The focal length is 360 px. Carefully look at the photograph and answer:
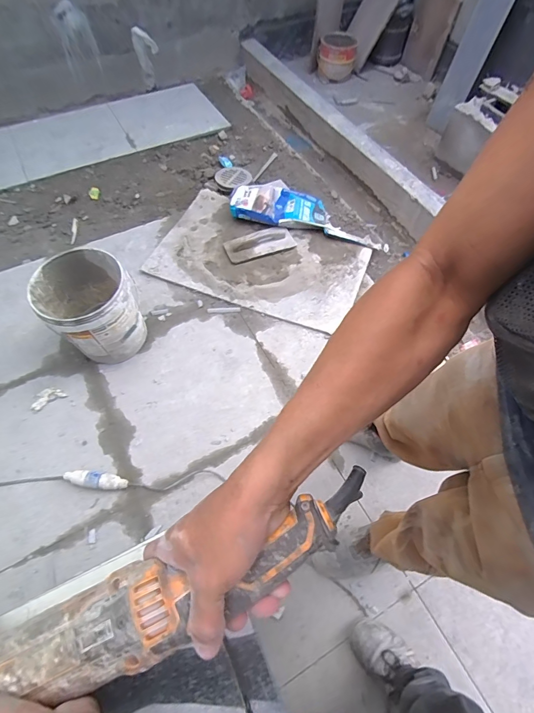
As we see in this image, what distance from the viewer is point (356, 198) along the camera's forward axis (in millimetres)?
2102

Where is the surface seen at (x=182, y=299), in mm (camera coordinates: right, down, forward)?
(-345, -233, 1489)

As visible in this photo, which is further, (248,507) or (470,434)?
(470,434)

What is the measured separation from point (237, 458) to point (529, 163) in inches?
42.75

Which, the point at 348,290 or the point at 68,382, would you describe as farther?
the point at 348,290

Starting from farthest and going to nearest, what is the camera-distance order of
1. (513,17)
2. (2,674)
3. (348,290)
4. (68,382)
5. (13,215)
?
1. (513,17)
2. (13,215)
3. (348,290)
4. (68,382)
5. (2,674)

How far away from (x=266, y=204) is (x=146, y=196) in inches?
24.74

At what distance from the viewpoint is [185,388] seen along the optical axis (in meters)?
1.293

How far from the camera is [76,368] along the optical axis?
1302 mm

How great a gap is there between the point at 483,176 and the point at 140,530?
113.8 centimetres

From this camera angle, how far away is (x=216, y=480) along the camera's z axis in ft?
3.707

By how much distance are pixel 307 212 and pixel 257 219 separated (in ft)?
0.801

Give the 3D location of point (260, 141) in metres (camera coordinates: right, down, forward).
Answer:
(-0.036, -1.238, 2.095)

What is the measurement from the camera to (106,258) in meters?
1.198

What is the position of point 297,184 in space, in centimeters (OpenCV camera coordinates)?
(15.9, -90.0, 190.5)

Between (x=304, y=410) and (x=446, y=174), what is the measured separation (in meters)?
2.536

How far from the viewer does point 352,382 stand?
0.281 meters

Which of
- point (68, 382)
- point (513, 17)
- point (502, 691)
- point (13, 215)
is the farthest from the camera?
point (513, 17)

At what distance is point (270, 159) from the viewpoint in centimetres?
201.4

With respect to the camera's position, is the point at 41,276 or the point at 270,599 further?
the point at 41,276

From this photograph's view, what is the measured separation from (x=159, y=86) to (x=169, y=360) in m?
2.004

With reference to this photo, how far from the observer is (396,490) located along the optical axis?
1.136 meters

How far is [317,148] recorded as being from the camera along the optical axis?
7.745ft
